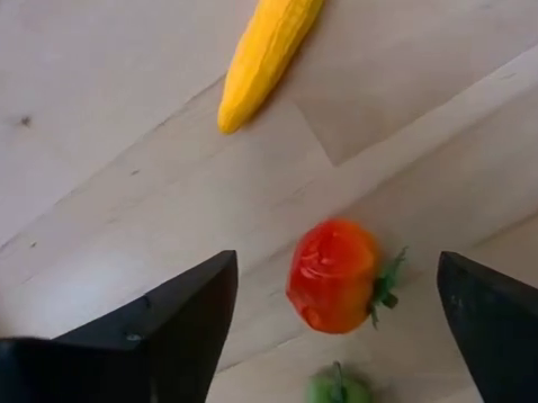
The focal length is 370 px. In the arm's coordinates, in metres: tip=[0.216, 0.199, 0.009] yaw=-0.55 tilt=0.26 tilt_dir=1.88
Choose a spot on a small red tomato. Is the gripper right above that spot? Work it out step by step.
Small red tomato: pixel (339, 286)
Where the gripper would land: (342, 267)
Error right in the picture ≈ 0.001 m
Error up in the picture ≈ -0.001 m
Picture right, in the arm's axes = (cos(yaw), sin(yaw)) = (cos(-0.55), sin(-0.55)) = (0.853, -0.523)
Picture up, in the arm's axes = (-sin(yaw), cos(yaw)) = (0.523, 0.853)
Move = error right × picture right + error up × picture up = 0.001 × (0.853, -0.523) + (-0.001) × (0.523, 0.853) = (0.000, -0.001) m
New position = tip + move = (0.216, 0.199) + (0.000, -0.001) = (0.216, 0.198) m
Distance to move = √(0.000² + (-0.001)²) = 0.001 m
Lined up (within 0.02 m)? 0.001 < 0.02, so yes
